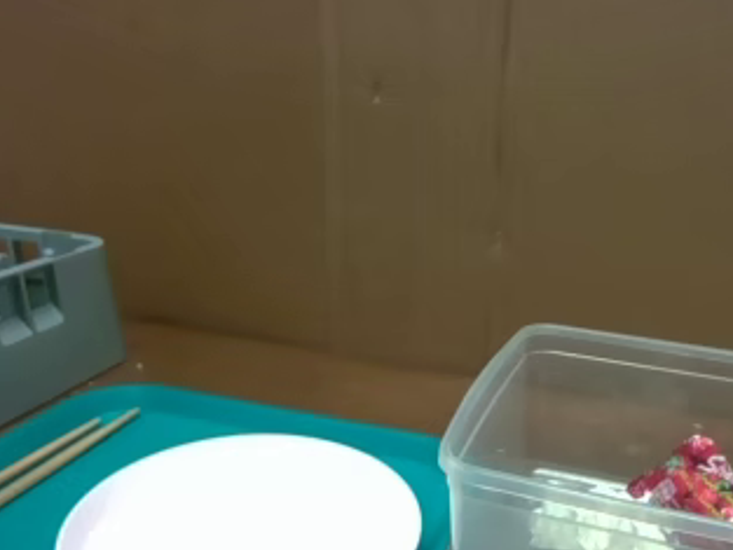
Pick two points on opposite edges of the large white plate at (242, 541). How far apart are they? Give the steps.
Actual size ≈ 17.8 cm
Edge pixels: (57, 547), (415, 547)
Size in the image = 415 − 57 = 358 px
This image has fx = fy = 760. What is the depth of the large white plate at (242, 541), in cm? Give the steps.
Depth = focal length × actual size ÷ size in the image = 760 × 17.8 ÷ 358 = 37.8 cm
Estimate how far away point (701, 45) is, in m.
0.51
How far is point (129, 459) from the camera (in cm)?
49.2
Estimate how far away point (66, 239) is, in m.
0.62
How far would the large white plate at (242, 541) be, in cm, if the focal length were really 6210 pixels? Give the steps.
Depth = focal length × actual size ÷ size in the image = 6210 × 17.8 ÷ 358 = 308.8 cm
